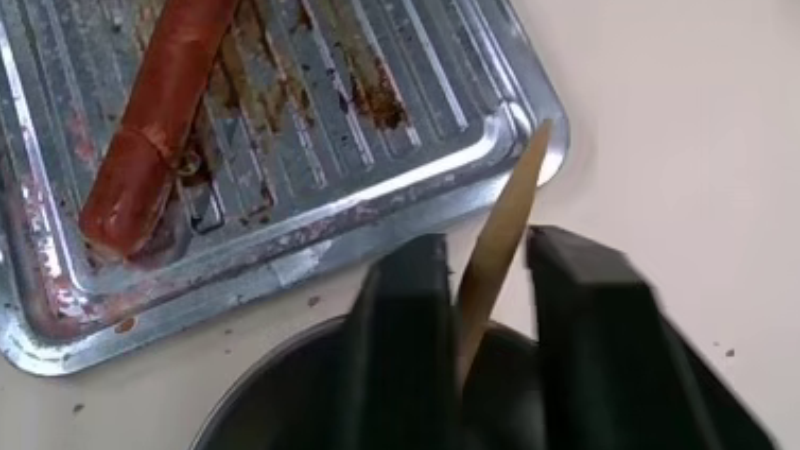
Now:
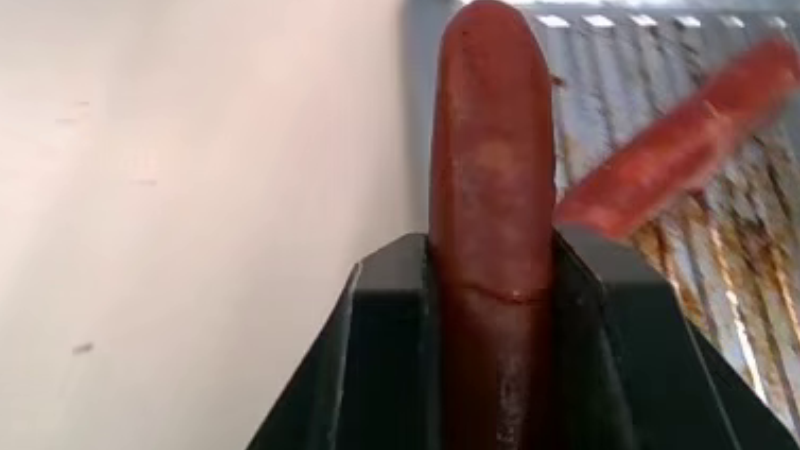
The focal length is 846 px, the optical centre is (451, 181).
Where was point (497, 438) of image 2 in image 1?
moved
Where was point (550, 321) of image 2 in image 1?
on the gripper
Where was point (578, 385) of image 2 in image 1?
on the gripper
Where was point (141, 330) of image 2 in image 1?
out of view
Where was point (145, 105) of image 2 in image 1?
out of view
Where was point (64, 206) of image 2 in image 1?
out of view
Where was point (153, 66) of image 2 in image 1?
out of view
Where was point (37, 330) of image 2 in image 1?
out of view
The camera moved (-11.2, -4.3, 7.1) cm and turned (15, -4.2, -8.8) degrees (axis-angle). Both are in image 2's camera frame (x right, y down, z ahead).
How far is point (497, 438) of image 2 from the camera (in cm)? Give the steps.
Same point in image 1: it moved, so can't triangulate
Estimated depth ≈ 7.9 cm
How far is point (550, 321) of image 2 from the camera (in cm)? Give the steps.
Same point in image 1: it moves with the camera, so can't triangulate
Estimated depth ≈ 8.3 cm
